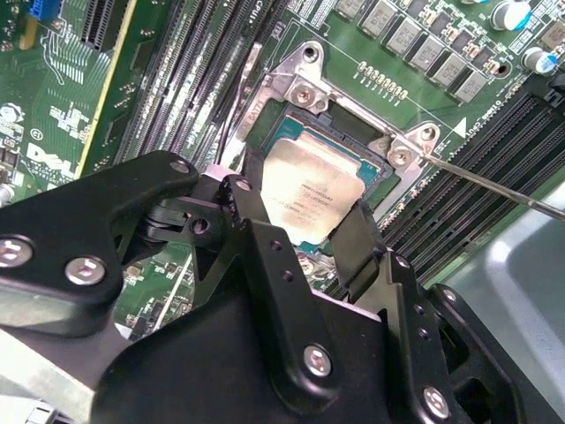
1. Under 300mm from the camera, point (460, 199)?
yes
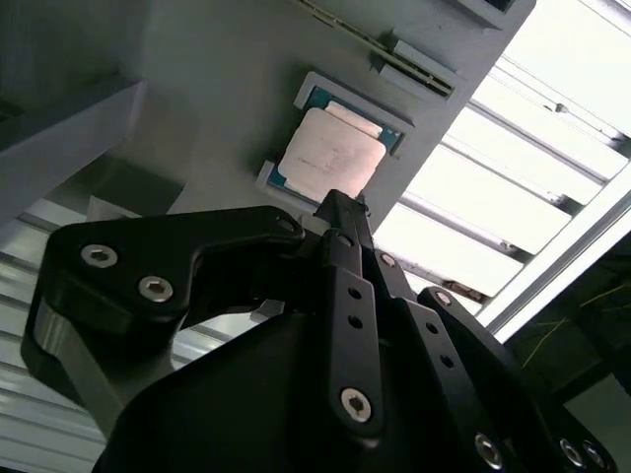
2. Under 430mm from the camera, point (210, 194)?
yes
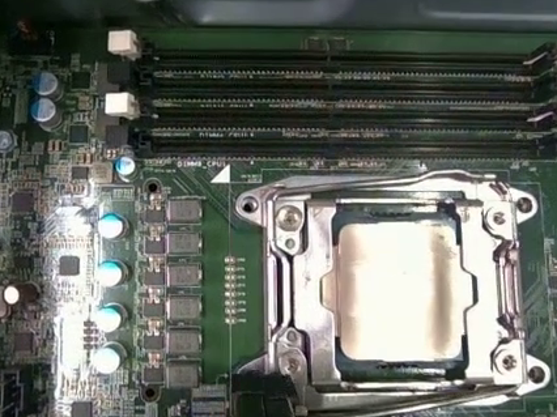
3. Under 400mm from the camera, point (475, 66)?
yes
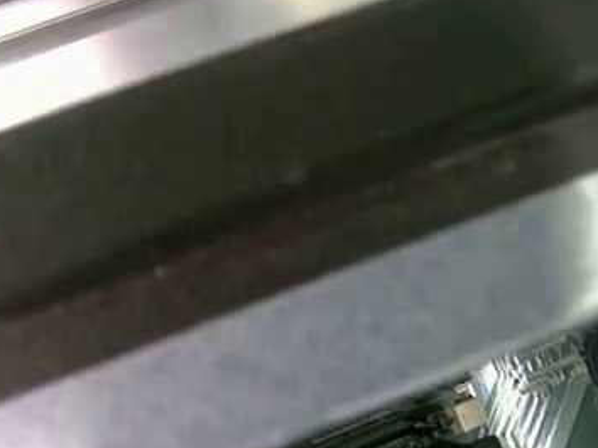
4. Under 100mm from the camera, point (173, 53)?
no
